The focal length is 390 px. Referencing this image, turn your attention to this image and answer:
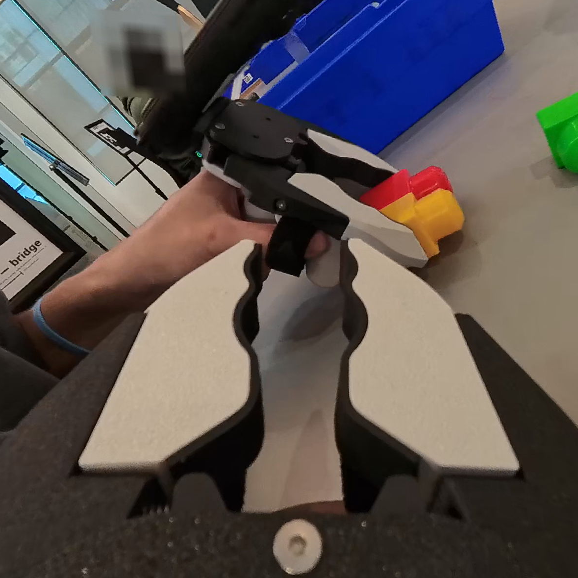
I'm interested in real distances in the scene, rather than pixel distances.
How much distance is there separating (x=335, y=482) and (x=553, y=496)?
0.139 m

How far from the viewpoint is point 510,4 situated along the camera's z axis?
0.477 metres

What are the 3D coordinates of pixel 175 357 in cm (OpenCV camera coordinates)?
(-2.3, 1.4, 8.2)

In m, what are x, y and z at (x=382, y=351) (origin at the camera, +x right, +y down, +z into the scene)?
(0.020, 0.013, 0.083)

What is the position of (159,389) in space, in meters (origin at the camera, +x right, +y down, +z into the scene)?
(-0.024, 0.019, 0.076)

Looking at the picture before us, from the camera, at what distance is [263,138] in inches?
8.98

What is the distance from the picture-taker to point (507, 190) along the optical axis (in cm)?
24.3

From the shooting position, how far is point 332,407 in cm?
21.6

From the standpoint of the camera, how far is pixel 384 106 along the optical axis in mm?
389

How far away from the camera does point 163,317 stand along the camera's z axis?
0.305 ft

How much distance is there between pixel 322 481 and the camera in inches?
7.43

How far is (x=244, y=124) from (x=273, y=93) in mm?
361

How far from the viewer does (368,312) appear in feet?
0.307

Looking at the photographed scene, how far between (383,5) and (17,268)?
2.191 feet

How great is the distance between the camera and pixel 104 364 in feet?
0.267
